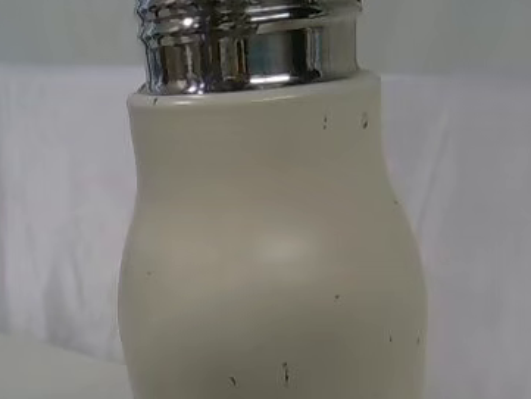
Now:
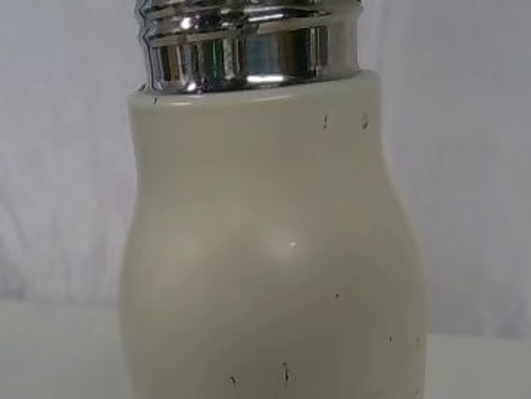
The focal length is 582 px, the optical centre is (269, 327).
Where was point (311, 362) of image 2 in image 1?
moved
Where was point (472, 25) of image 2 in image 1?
[507, 199]
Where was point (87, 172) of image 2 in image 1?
hidden
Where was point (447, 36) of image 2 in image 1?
[485, 203]
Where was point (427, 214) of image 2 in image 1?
[446, 342]
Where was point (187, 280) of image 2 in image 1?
moved
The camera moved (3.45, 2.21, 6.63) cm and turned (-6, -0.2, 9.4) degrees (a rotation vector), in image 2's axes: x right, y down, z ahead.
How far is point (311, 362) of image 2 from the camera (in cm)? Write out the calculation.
In image 1: it moved, so can't triangulate
Depth ≈ 10.9 cm
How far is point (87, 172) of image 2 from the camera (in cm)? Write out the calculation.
In image 1: hidden, so can't triangulate
Depth ≈ 55.9 cm
